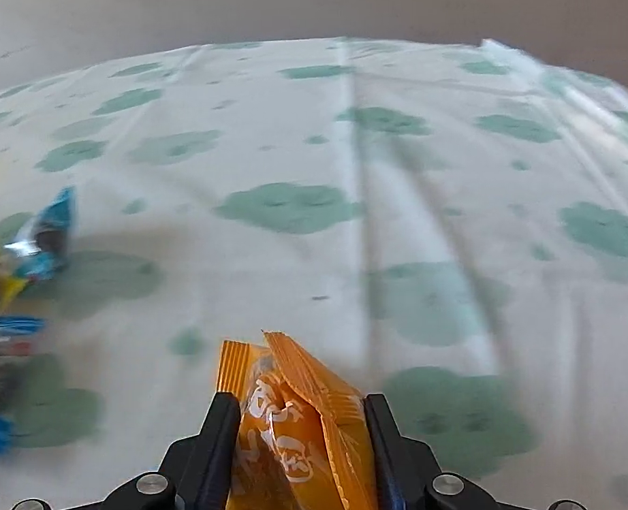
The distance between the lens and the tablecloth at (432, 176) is 23 cm.
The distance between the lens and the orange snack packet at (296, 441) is 9 cm.
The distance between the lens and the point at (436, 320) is 16 cm.
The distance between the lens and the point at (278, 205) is 22 cm.
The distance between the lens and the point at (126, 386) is 14 cm.
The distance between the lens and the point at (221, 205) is 22 cm.
